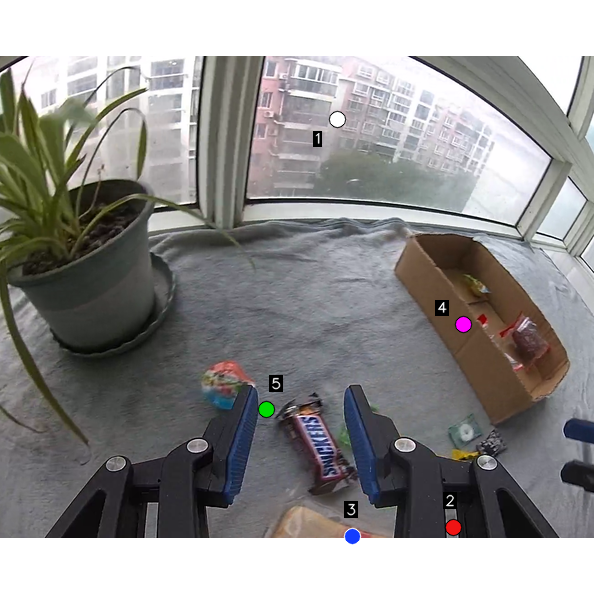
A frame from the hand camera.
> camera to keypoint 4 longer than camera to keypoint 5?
yes
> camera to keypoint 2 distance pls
0.151 m
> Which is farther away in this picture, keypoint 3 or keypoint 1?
keypoint 1
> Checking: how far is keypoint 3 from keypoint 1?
0.468 m
